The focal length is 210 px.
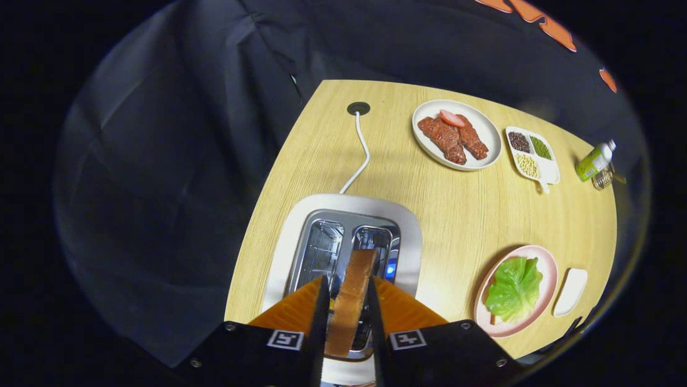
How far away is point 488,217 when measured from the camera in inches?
11.63

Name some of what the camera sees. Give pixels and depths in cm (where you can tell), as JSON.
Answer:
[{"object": "pink plate", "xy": [546, 263]}, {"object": "toaster", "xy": [344, 214], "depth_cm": 17.9}, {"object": "bench", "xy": [444, 207], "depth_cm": 32.0}]

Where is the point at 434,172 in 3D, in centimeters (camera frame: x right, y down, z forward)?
(16.7, -4.4, 35.1)

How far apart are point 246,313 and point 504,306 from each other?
44.1cm

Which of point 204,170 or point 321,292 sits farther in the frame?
point 204,170

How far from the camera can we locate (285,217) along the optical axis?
1.180 ft

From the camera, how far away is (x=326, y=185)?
1.239 feet

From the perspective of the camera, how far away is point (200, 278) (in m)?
0.518

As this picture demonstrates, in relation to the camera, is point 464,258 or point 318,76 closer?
point 464,258

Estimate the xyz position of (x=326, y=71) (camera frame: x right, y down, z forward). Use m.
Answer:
(-0.071, -0.555, 0.677)

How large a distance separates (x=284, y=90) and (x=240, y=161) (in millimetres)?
379

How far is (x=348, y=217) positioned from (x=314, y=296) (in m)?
0.086

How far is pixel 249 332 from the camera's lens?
0.060 metres

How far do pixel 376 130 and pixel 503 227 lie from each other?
33.7cm

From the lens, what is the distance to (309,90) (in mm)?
768

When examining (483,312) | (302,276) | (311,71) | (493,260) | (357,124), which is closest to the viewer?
(302,276)

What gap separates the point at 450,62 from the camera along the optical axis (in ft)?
1.379

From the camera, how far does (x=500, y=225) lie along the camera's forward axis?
284 mm
